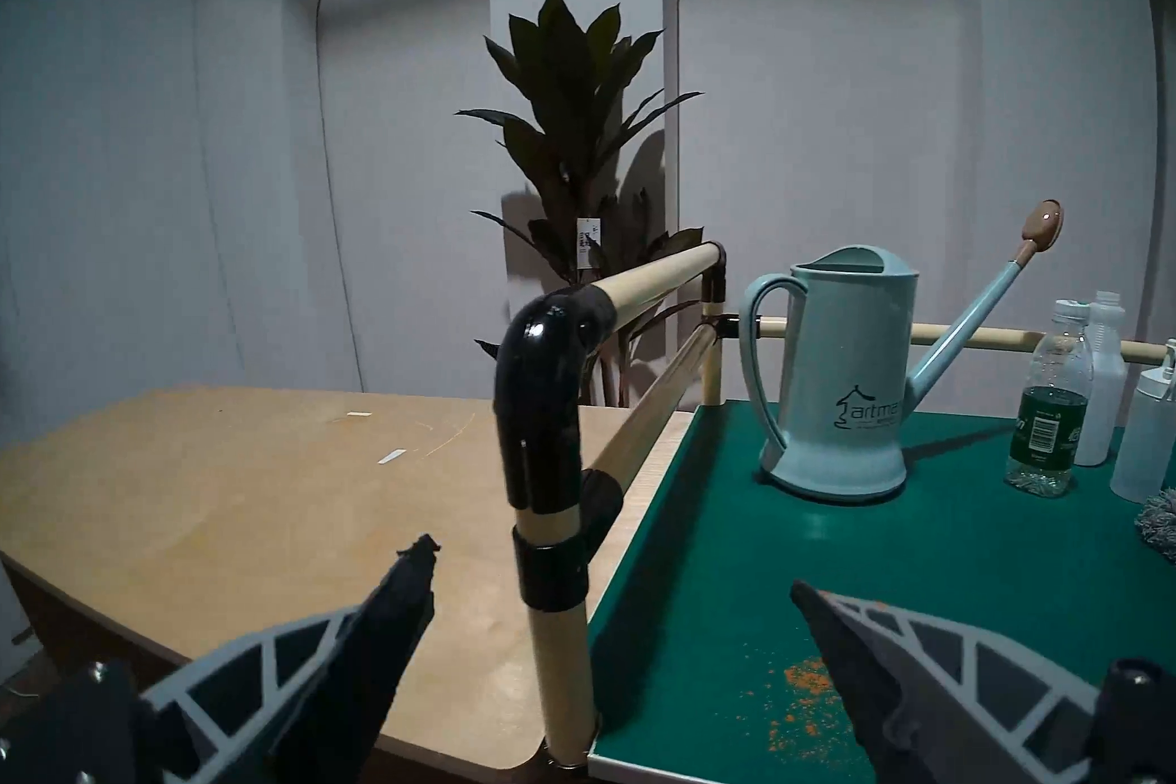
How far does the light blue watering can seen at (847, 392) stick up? around 0.210m
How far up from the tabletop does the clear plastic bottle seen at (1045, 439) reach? around 0.161m
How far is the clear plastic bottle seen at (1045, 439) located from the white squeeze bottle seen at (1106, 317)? around 0.175m
